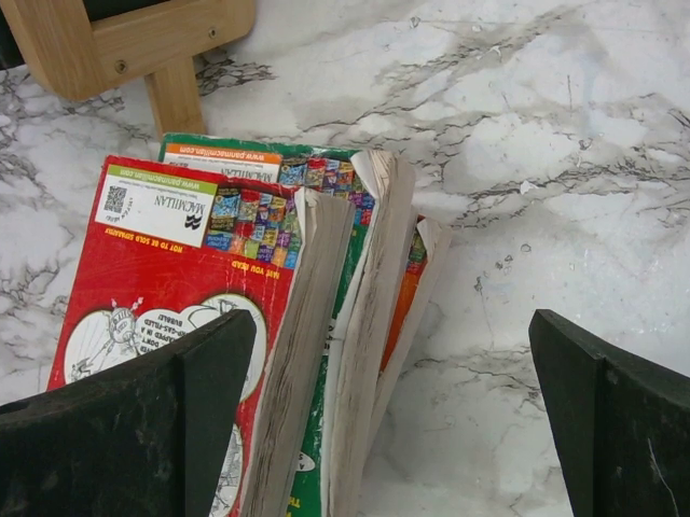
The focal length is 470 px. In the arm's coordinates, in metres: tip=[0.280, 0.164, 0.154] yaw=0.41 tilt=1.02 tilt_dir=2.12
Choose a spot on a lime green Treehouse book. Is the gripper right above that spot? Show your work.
Lime green Treehouse book: at (293, 166)
Where the gripper would land: (445, 320)
Gap right in the picture ≈ -0.055 m
Gap up in the picture ≈ 0.069 m
Picture right, in the arm's axes = (cos(yaw), sin(yaw)) = (cos(0.41), sin(0.41)) = (0.917, 0.399)
Picture up, in the arm's axes = (-sin(yaw), cos(yaw)) = (-0.399, 0.917)
Move = gap right × picture right + gap up × picture up = -0.055 × (0.917, 0.399) + 0.069 × (-0.399, 0.917) = (-0.078, 0.041) m
Goal = tip + move = (0.280, 0.164) + (-0.078, 0.041) = (0.202, 0.205) m
Length of the move = √((-0.078)² + 0.041²) = 0.088 m
Lined up (within 0.02 m)? 0.088 ≥ 0.02, so no
